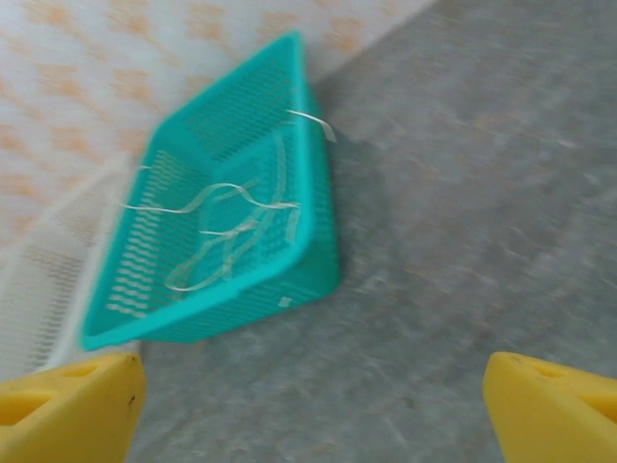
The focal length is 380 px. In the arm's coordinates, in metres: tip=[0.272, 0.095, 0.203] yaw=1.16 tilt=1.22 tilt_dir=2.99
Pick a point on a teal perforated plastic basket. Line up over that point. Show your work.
Teal perforated plastic basket: pixel (140, 293)
Spot straight below the gripper: (500, 462)
Gap right in the picture ≈ -0.300 m
Gap up in the picture ≈ 0.168 m
Picture right, in the arm's axes = (cos(yaw), sin(yaw)) = (cos(1.16), sin(1.16)) = (0.399, 0.917)
Picture up, in the arm's axes = (-sin(yaw), cos(yaw)) = (-0.917, 0.399)
Move = gap right × picture right + gap up × picture up = -0.300 × (0.399, 0.917) + 0.168 × (-0.917, 0.399) = (-0.274, -0.208) m
Goal = tip + move = (0.272, 0.095) + (-0.274, -0.208) = (-0.002, -0.113) m
Distance to move = √((-0.274)² + (-0.208)²) = 0.344 m
Lined up before moving (within 0.02 m)? 0.344 ≥ 0.02, so no
